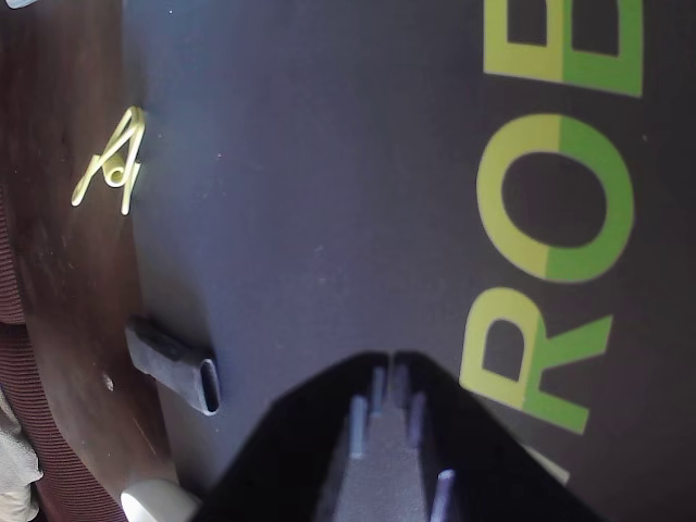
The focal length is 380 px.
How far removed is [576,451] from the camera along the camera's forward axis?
0.376 ft

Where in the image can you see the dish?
(159, 505)

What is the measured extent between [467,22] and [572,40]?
0.03 metres

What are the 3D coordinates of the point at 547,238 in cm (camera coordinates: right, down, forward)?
(6.2, -1.3, 10.1)

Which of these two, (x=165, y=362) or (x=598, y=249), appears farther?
(x=165, y=362)

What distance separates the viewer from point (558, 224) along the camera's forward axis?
0.324 feet

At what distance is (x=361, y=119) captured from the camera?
12.2cm

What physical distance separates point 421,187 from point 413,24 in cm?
4.5

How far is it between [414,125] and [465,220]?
0.105 feet

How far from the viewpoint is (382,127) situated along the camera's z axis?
0.388 feet

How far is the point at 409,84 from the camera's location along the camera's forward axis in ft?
0.37

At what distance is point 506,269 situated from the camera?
0.353 feet

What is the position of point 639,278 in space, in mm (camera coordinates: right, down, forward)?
(78, -2, 91)

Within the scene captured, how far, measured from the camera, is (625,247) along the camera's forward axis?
0.298 ft

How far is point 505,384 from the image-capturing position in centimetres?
12.3

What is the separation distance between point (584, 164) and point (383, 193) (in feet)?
0.18

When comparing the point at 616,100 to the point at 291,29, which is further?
the point at 291,29

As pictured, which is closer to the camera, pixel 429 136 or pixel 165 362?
pixel 429 136

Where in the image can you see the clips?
[112,161]
